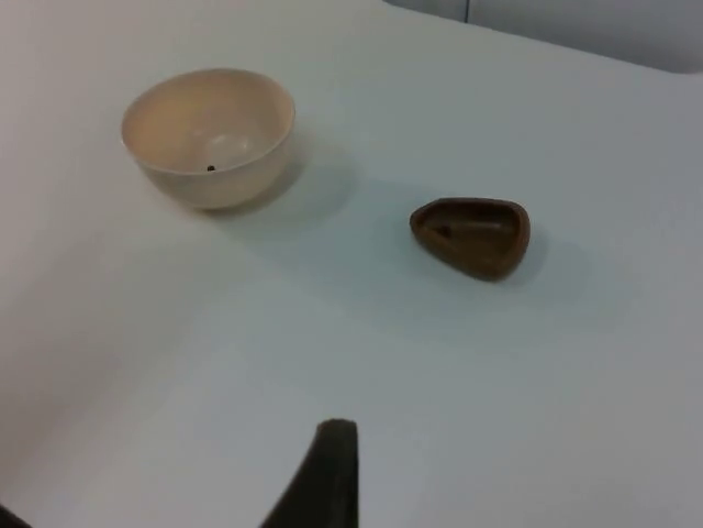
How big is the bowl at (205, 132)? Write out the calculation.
True size ≈ 13.7 cm
Edges: (122, 139), (289, 139)
Apparent size = 289 - 122 = 167 px
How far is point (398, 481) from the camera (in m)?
0.420
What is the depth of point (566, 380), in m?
0.463
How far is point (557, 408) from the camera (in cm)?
44.9
